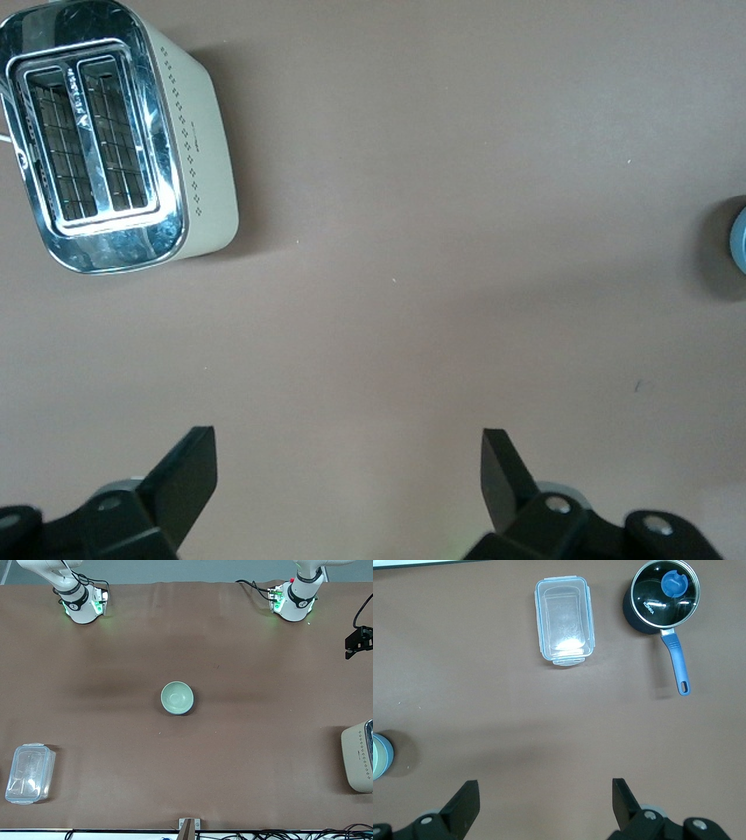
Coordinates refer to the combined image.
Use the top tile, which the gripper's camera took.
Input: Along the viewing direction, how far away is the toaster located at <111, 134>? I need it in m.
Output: Around 0.444 meters.
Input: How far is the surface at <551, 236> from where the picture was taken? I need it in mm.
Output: Around 598 millimeters.
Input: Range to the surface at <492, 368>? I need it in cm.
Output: Around 63.1 centimeters.
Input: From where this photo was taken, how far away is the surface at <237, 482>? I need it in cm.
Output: Around 67.1 centimeters.
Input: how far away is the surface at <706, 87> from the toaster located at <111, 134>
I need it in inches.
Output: Around 27.3 inches.
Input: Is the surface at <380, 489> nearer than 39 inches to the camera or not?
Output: Yes.
